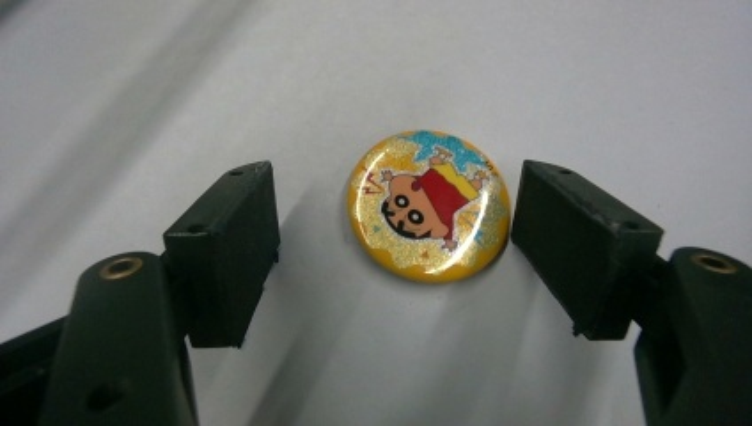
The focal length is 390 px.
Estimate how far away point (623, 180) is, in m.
0.111
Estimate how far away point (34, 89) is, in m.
0.117
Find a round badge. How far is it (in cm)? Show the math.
Pixel: (426, 192)
Edge pixels: (348, 206), (508, 206)
Apparent span = 508 - 348 = 160 px
True span: about 4.1 cm
Distance from the camera = focal length * true span / apparent span = 390 * 4.1 / 160 = 10.0 cm
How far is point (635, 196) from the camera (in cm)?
10.9
